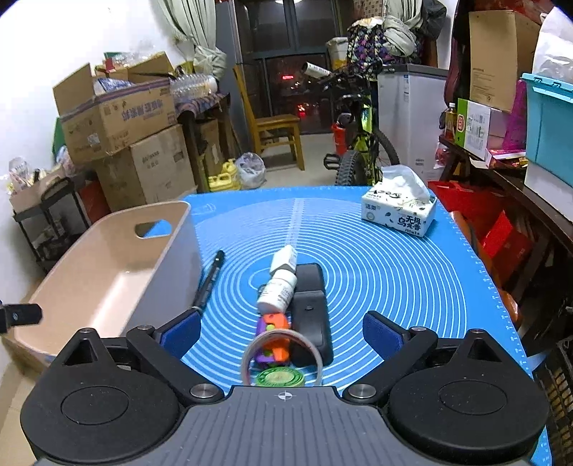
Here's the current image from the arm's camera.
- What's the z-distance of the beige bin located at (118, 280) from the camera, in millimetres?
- Estimated at 435 millimetres.
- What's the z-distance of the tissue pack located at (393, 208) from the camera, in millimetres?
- Estimated at 456 millimetres.
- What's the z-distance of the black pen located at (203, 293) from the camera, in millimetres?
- Estimated at 379 millimetres.
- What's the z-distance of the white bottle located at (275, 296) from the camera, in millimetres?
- Estimated at 328 millimetres.
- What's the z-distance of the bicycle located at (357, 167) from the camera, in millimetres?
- Estimated at 782 millimetres.
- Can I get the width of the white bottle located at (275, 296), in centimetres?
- Around 3.7 centimetres, I'd say.
